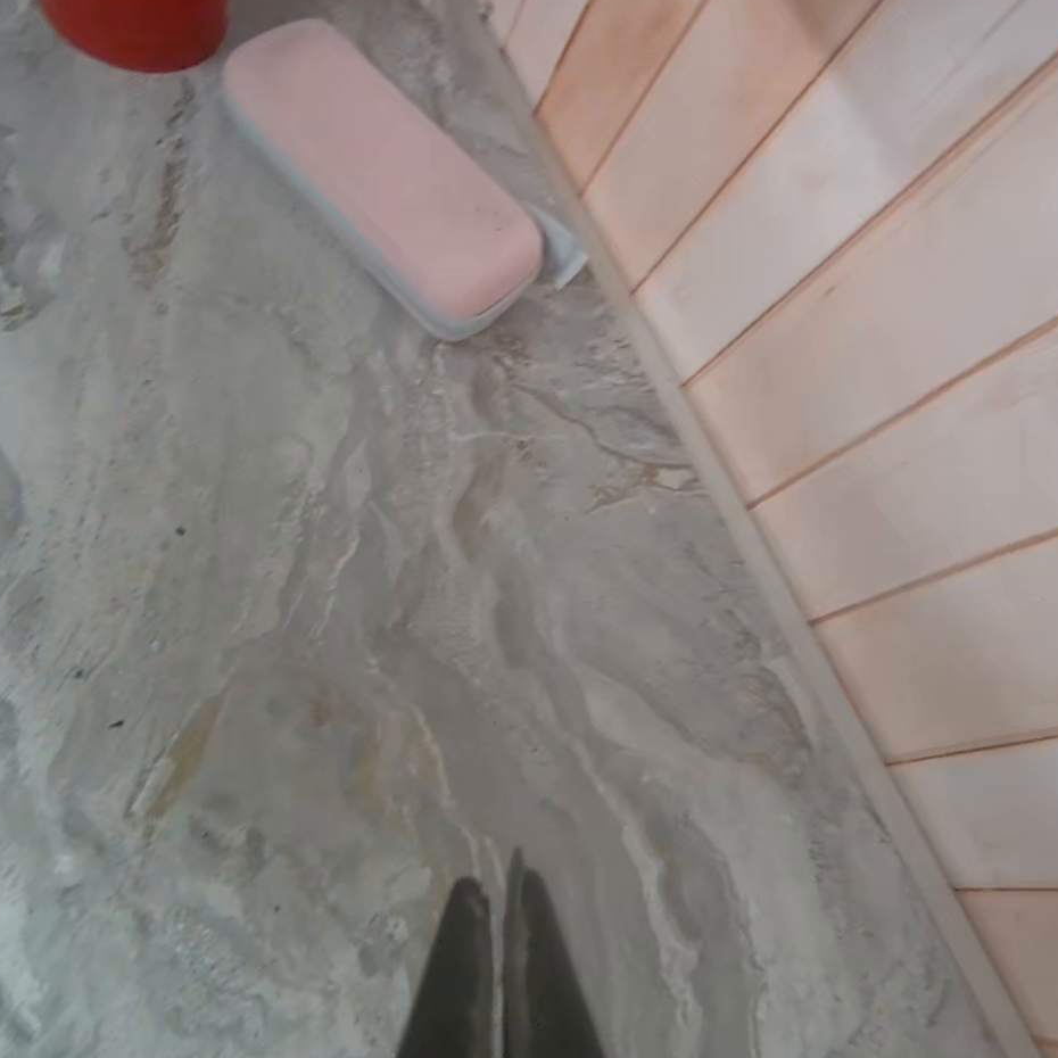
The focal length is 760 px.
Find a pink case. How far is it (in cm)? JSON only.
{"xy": [451, 245], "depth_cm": 36.6}
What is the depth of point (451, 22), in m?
0.480
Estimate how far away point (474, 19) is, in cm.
49.3
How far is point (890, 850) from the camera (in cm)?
36.7
